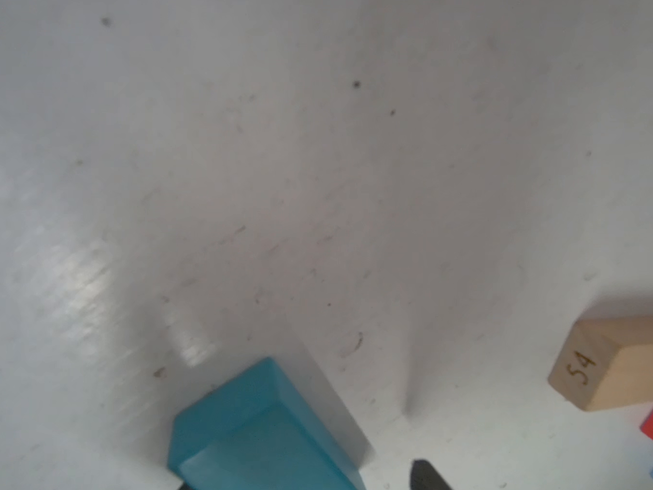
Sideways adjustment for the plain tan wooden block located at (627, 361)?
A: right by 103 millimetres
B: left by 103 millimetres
A
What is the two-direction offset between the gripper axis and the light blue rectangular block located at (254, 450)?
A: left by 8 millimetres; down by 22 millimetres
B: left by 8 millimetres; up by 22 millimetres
B
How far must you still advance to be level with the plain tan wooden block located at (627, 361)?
14 millimetres
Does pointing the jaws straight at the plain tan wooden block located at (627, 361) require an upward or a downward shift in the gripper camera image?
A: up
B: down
A
